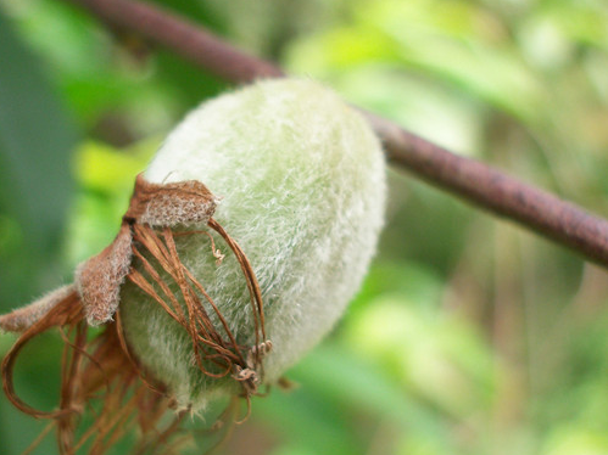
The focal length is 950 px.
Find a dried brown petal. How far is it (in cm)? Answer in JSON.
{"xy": [105, 277], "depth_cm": 6.0}
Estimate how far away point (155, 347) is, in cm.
6.3
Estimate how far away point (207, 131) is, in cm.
6.4
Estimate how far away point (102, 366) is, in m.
0.070
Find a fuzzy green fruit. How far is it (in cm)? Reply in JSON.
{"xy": [274, 220], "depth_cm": 6.1}
